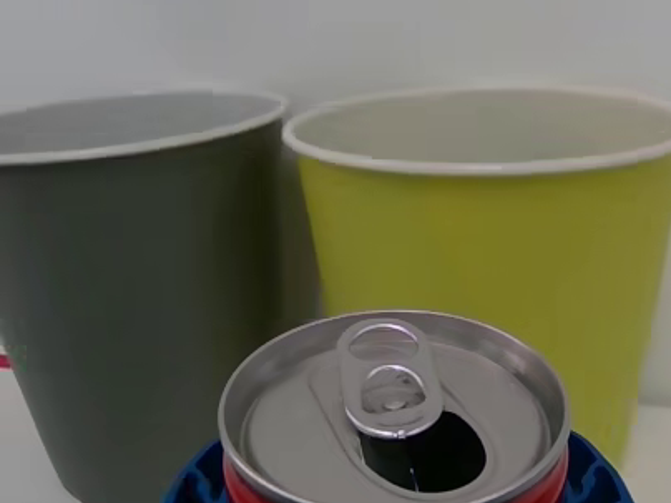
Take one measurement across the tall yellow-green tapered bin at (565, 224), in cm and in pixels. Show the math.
Actual size ≈ 17.0 cm
Opposite edges: (307, 205), (658, 285)
Size in the image = √((658 − 307)² + (285 − 205)²) = 360 px
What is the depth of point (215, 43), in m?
0.45
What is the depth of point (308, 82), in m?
0.44
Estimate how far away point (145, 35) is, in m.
0.46
